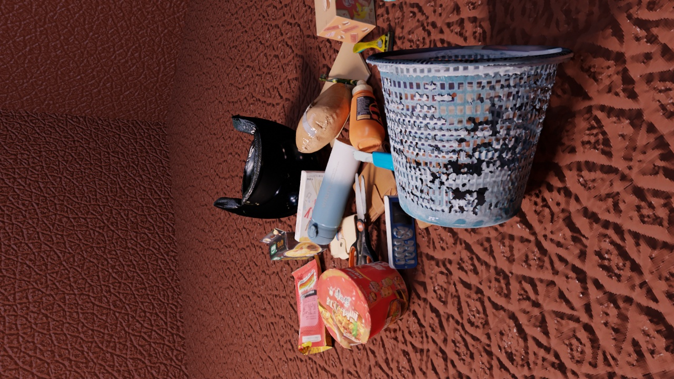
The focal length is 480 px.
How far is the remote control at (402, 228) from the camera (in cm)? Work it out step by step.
Edges: (396, 196), (401, 268)
Real size across the view ≈ 12.3 cm
Size in the image = √((401 - 396)² + (268 - 196)²) = 72 px
Distance from the camera = focal length × real size / size in the image = 480 × 12.3 / 72 = 82.0 cm
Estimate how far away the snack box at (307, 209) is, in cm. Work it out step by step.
Edges: (312, 170), (305, 241)
Real size across the view ≈ 15.7 cm
Size in the image = √((312 - 305)² + (241 - 170)²) = 71 px
Distance from the camera = focal length × real size / size in the image = 480 × 15.7 / 71 = 106.1 cm
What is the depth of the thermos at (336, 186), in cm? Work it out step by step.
Edges: (350, 144), (317, 244)
Real size across the view ≈ 21.3 cm
Size in the image = √((350 - 317)² + (244 - 144)²) = 105 px
Distance from the camera = focal length × real size / size in the image = 480 × 21.3 / 105 = 97.4 cm
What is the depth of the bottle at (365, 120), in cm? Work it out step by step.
Edges: (362, 80), (362, 151)
Real size across the view ≈ 13.6 cm
Size in the image = 151 - 80 = 71 px
Distance from the camera = focal length × real size / size in the image = 480 × 13.6 / 71 = 91.9 cm
